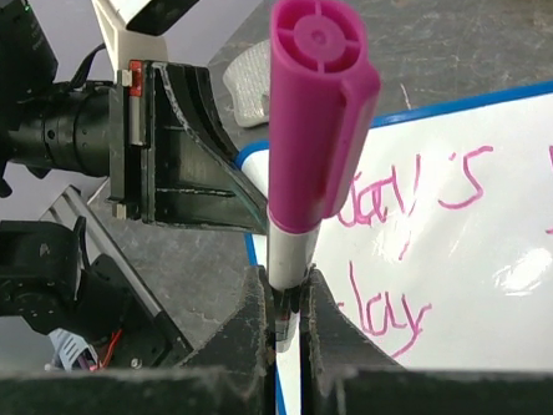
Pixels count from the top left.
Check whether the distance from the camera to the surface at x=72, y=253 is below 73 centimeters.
yes
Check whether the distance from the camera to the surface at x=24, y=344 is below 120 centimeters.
yes
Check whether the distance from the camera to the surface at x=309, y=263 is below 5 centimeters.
no
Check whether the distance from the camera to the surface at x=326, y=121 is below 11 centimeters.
yes
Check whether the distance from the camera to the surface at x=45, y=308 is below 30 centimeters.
no
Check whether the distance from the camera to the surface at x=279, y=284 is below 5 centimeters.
no
